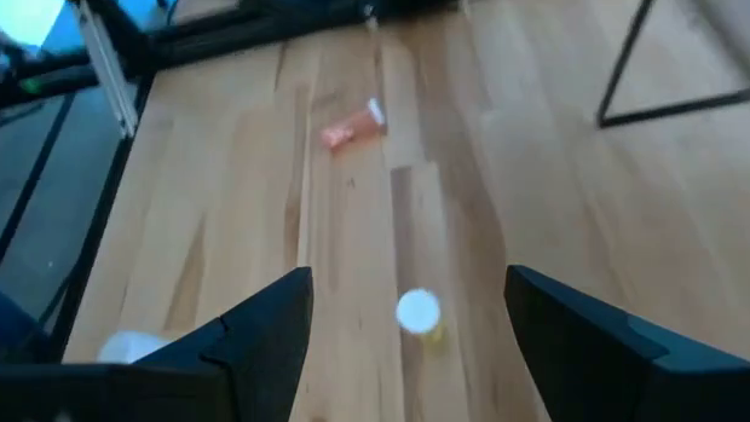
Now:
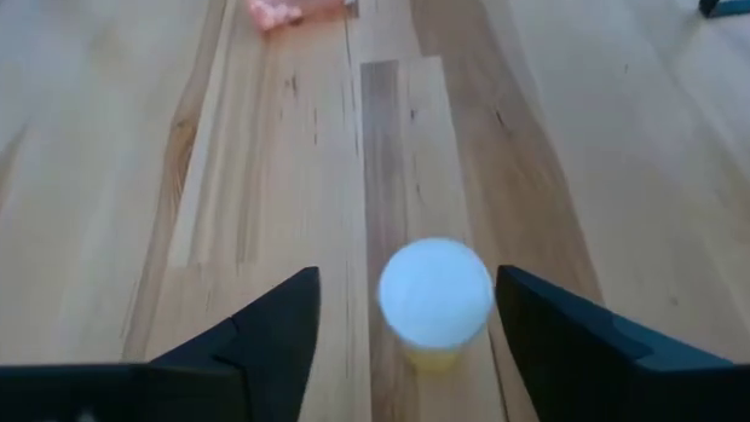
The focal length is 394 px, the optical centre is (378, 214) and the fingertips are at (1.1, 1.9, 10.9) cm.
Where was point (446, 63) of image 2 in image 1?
[440, 166]
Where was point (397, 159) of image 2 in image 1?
[412, 232]
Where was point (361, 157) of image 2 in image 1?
[392, 231]
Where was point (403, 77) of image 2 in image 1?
[414, 178]
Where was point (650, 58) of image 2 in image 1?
[562, 160]
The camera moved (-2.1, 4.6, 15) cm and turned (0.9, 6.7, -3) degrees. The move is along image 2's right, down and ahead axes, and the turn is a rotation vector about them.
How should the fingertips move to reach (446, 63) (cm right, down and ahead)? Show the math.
Same point in image 1: (440, 166)
Lens distortion: small
Without the rotation = (440, 166) rotated by (-0.9, -6.7, 3) degrees = (396, 175)
Shift in y = 175 - 63 = 112 px
Pixels from centre = 175 - 214 = -39 px
Depth = (focal length × move down - pixels from centre × move ahead) / shift = (394 × 4.6 - (-39) × 15) / 112 = (1812.4 - (-585)) / 112 = 2397.4 / 112 = 21.4 cm
Right of the camera = (x - centre x) × depth / focal length = (446 - 378) × 21.4 / 394 = 3.7 cm
Down from the camera = (y - centre y) × depth / focal length = (63 - 214) × 21.4 / 394 = -8.2 cm
Offset = (right, down, depth) - fingertips = (3.7, -8.2, 21.4) - (1.1, 1.9, 10.9) = (2.6, -10.1, 10.5) cm
Would closing now pinch that exact spot? no
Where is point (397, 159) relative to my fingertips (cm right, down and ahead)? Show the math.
Same point in image 1: (412, 232)
Lens distortion: small
Without the rotation = (412, 232) rotated by (-0.9, -6.7, 3) degrees = (365, 239)
Shift in y = 239 - 159 = 80 px
Pixels from centre = 239 - 214 = 25 px
Depth = (focal length × move down - pixels from centre × move ahead) / shift = (394 × 4.6 - 25 × 15) / 80 = (1812.4 - 375) / 80 = 1437.4 / 80 = 18.0 cm
Right of the camera = (x - centre x) × depth / focal length = (397 - 378) × 18.0 / 394 = 0.9 cm
Down from the camera = (y - centre y) × depth / focal length = (159 - 214) × 18.0 / 394 = -2.5 cm
Offset = (right, down, depth) - fingertips = (0.9, -2.5, 18.0) - (1.1, 1.9, 10.9) = (-0.2, -4.4, 7.1) cm
Would closing now pinch that exact spot? no
